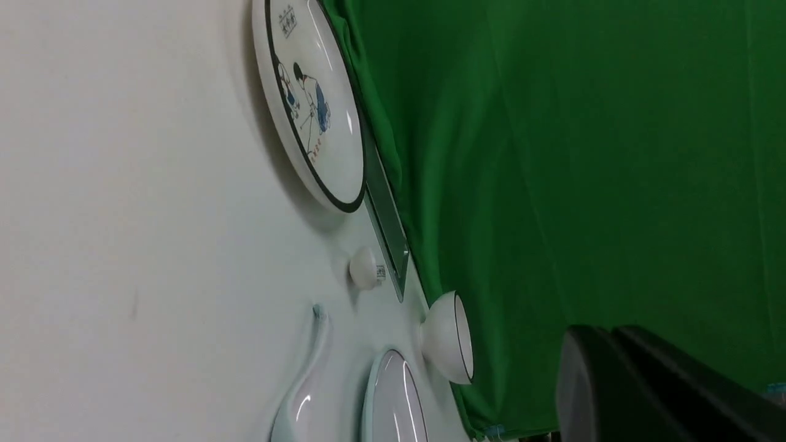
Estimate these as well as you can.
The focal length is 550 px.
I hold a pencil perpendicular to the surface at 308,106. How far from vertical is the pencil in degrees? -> ~0 degrees.
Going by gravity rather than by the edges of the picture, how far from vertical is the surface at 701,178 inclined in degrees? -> ~1 degree.
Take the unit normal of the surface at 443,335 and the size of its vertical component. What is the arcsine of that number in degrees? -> ~28 degrees.
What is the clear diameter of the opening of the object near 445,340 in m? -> ~0.103 m.
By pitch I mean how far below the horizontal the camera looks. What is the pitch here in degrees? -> ~13 degrees.
